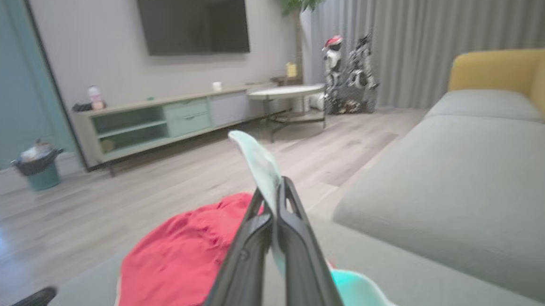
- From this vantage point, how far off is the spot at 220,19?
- 2573 millimeters
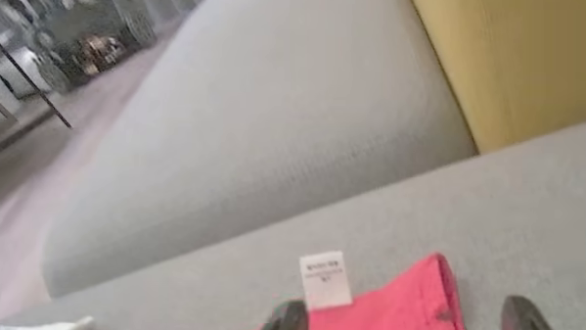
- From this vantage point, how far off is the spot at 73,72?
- 3319 millimeters
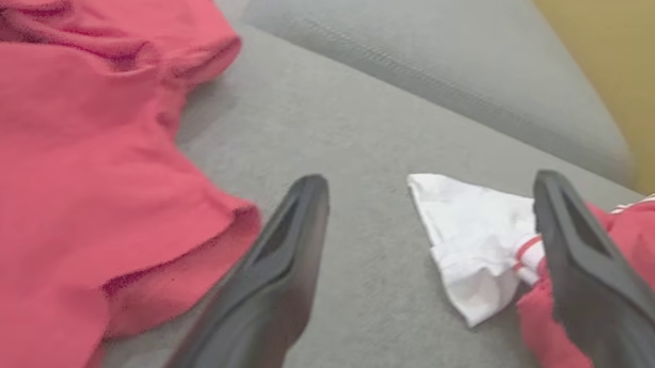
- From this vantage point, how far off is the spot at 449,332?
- 247 millimeters
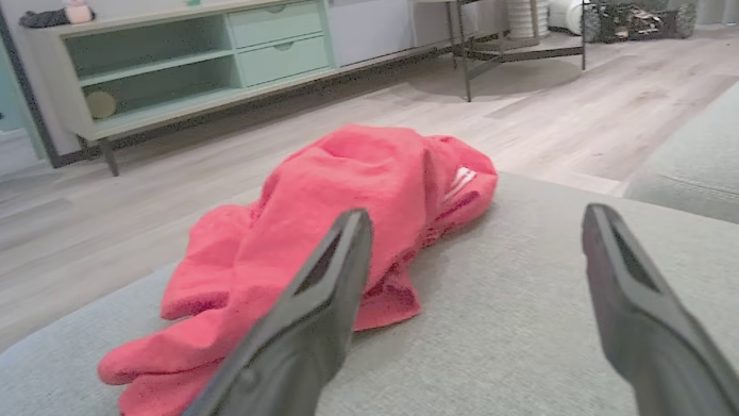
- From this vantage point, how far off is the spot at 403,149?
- 354 millimeters
